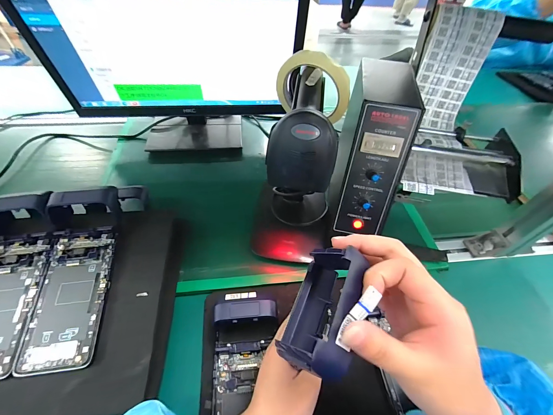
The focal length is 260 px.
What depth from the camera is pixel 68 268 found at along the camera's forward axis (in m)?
0.330

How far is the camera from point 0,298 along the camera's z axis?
312 millimetres

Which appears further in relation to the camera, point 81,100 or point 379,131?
point 81,100

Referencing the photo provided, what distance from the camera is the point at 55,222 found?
350mm

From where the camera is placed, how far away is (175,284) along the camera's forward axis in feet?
1.221

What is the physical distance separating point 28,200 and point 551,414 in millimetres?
562

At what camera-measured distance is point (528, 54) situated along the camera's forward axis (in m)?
0.985

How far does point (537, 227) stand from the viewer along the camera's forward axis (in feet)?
1.282

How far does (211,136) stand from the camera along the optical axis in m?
0.630

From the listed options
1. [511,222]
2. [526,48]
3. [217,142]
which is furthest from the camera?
[526,48]

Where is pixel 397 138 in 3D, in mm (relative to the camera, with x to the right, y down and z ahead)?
(146, -83, 312)

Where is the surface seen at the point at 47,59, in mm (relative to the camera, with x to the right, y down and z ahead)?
(-379, -244, 427)

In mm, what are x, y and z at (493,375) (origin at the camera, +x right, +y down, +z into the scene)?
(195, 151, 231)

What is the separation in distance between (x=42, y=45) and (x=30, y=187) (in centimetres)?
31.3

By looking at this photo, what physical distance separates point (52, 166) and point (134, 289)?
48.0cm

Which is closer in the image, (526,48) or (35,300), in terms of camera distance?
(35,300)

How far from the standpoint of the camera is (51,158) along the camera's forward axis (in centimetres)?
60.1

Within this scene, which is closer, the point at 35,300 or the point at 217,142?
the point at 35,300

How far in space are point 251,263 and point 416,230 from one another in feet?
1.007

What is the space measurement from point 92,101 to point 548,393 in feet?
2.387

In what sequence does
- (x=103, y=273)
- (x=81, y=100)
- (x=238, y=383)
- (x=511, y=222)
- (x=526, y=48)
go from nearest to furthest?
(x=238, y=383) → (x=103, y=273) → (x=511, y=222) → (x=81, y=100) → (x=526, y=48)

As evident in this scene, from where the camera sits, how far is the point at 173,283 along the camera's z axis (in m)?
0.367

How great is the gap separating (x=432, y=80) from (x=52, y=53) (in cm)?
59.3
